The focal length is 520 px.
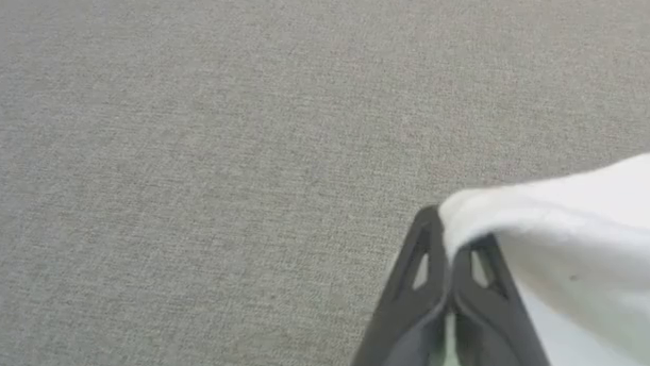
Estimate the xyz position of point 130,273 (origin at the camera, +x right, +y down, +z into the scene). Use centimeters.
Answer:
(-7.2, 3.4, 21.0)

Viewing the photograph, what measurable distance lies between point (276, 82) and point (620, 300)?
21.6 centimetres

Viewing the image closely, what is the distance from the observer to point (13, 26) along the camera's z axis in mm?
365

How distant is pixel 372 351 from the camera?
7.4 cm

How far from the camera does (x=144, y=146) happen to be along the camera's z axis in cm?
26.0

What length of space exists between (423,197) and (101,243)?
0.424ft

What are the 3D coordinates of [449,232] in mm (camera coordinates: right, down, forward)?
(23, 9, 97)

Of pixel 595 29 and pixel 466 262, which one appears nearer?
pixel 466 262

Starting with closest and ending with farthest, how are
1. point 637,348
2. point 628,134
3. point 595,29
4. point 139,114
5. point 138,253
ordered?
point 637,348, point 138,253, point 628,134, point 139,114, point 595,29

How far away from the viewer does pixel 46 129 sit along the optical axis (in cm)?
27.4

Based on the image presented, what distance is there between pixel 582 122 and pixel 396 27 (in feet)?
0.45

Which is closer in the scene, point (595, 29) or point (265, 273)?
point (265, 273)

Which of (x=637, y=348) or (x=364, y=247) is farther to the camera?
(x=364, y=247)

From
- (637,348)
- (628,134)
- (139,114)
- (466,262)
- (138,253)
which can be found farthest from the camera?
(139,114)

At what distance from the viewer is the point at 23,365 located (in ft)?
0.62

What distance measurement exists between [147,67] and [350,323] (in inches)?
7.75

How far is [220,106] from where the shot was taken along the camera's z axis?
276mm

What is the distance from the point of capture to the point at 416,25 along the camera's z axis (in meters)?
0.33

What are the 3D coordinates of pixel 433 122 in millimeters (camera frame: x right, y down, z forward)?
(54, -30, 256)

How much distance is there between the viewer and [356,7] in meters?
0.35

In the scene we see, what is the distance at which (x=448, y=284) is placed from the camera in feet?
0.28

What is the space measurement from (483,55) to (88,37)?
237 mm

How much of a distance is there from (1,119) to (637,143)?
31.3cm
